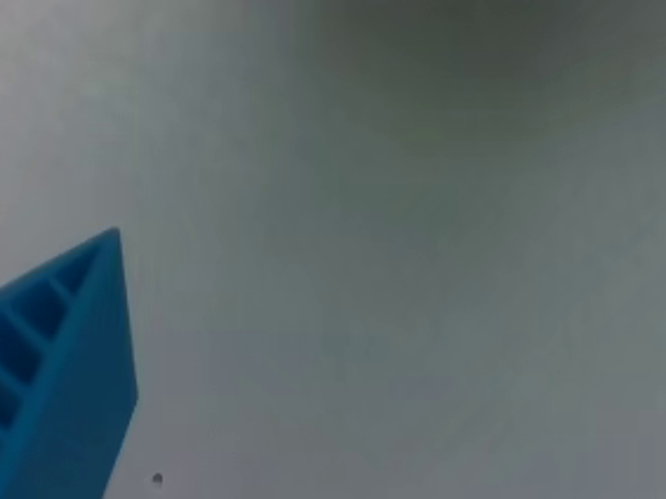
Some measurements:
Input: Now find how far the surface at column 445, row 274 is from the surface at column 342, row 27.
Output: 7.5 cm.
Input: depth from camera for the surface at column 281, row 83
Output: 36.2 cm.
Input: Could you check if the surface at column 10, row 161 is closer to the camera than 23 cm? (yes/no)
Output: No.
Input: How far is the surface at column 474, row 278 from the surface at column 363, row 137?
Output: 5.1 cm.
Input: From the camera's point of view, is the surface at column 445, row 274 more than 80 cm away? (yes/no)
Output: No.
